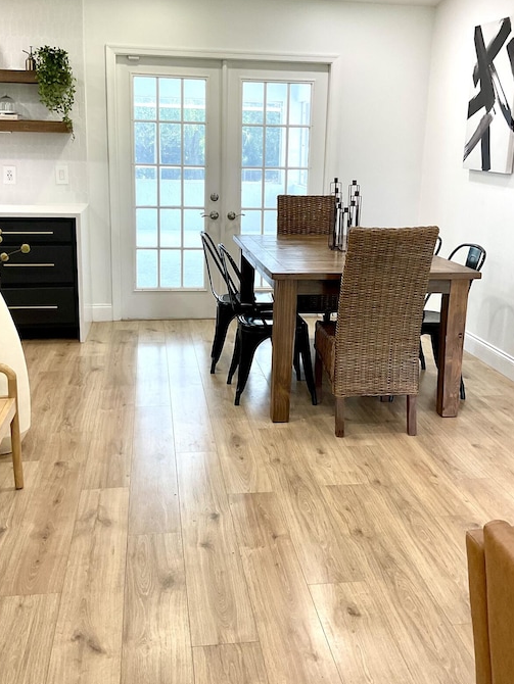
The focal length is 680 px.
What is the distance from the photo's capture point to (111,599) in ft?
6.82

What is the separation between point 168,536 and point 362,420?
1.43 metres

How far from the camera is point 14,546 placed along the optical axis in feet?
7.63

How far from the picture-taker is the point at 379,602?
210 cm

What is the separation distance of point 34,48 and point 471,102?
10.1ft

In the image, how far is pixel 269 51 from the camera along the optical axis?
4999 millimetres

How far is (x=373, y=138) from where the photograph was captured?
5.33m

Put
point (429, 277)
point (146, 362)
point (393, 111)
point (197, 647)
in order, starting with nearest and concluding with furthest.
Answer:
1. point (197, 647)
2. point (429, 277)
3. point (146, 362)
4. point (393, 111)

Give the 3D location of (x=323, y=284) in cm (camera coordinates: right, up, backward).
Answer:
(32, 28, -328)

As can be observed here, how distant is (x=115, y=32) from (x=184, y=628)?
425cm

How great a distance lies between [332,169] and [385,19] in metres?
1.19

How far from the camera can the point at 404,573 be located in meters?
2.24

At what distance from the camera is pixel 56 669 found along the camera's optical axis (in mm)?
1804

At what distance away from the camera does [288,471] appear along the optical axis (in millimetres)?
2930

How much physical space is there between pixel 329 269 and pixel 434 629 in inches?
70.0

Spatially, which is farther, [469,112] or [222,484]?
[469,112]

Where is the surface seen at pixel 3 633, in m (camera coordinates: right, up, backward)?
(-0.70, -0.81, -1.92)

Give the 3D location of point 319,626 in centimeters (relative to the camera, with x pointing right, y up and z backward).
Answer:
(18, -81, -199)

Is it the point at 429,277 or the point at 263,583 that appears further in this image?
the point at 429,277

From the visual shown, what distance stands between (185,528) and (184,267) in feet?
10.5

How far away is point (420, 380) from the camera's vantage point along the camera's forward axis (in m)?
4.13

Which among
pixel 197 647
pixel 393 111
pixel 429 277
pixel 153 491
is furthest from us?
pixel 393 111

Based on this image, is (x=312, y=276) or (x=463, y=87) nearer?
(x=312, y=276)
